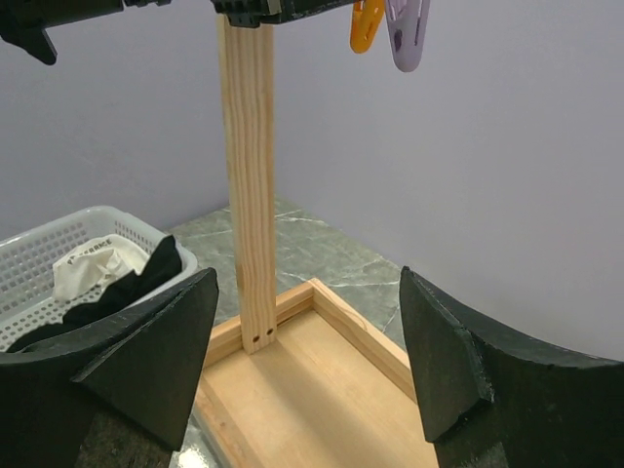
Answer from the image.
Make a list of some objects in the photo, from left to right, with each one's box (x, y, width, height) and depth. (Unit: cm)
1. white plastic basket: [0, 206, 197, 146], 56.2 cm
2. black cloth: [7, 236, 175, 117], 52.4 cm
3. white cloth: [53, 234, 96, 67], 60.5 cm
4. wooden stand: [195, 17, 243, 451], 49.6 cm
5. purple plastic clip: [384, 0, 46, 72], 21.3 cm

